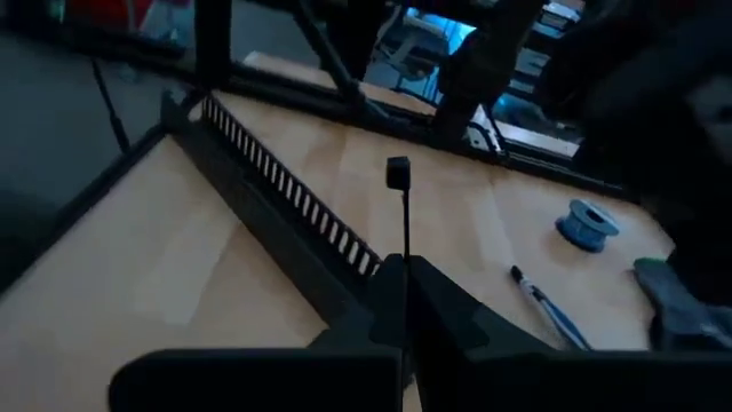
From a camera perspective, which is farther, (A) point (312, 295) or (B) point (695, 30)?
(A) point (312, 295)

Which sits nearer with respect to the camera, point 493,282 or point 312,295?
point 312,295

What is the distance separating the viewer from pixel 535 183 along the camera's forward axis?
1.919 feet

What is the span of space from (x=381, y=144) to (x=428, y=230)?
179 mm

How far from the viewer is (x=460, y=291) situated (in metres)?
0.08

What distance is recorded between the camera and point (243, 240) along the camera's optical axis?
340 mm

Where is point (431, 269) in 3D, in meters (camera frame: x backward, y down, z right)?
(-0.094, 0.015, 0.016)

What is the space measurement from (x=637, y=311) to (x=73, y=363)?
0.52 metres

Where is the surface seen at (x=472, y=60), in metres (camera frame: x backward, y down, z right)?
(-0.490, -0.197, 0.137)

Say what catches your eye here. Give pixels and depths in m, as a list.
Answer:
- blue spool (583, 223): 0.470 m

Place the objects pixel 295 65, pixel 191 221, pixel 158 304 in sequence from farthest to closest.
pixel 295 65 > pixel 191 221 > pixel 158 304

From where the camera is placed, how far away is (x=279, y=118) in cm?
53.2

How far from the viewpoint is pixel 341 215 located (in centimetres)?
40.5

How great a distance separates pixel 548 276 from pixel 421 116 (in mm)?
321

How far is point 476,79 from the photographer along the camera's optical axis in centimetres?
50.7

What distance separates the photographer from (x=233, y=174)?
13.92 inches

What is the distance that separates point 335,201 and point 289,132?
5.92 inches

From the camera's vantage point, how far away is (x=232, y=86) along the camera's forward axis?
1.783 feet
